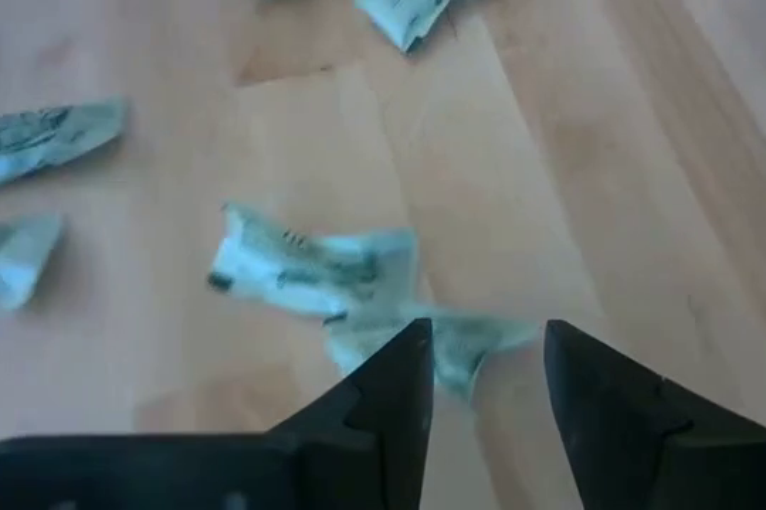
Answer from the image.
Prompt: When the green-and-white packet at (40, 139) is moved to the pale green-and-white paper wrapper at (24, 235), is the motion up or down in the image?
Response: down

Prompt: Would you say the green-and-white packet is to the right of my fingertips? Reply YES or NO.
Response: NO.

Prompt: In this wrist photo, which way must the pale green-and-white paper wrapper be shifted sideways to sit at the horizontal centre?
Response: right

